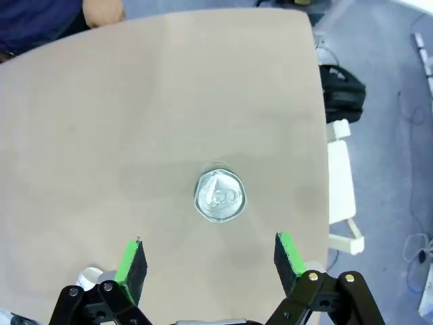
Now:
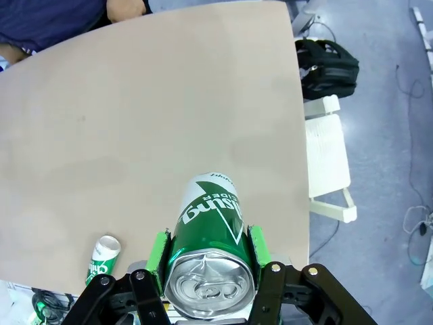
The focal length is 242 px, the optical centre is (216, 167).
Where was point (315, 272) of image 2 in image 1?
on the gripper
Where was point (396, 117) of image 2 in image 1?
[398, 144]
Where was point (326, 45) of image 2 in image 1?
[331, 70]
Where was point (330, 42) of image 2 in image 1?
[336, 67]
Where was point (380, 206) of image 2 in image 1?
[380, 235]
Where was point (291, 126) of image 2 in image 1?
[313, 150]
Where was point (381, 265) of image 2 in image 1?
[380, 295]
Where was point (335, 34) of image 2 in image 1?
[339, 60]
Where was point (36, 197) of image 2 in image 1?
[17, 214]
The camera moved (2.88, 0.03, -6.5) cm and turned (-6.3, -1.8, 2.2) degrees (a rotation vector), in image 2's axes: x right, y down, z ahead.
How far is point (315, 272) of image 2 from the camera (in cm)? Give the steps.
Same point in image 1: it moves with the camera, so can't triangulate
Depth ≈ 10.4 cm
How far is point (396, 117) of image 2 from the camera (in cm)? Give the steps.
Same point in image 1: (398, 144)
Lens distortion: too large to triangulate
Depth ≈ 128.1 cm
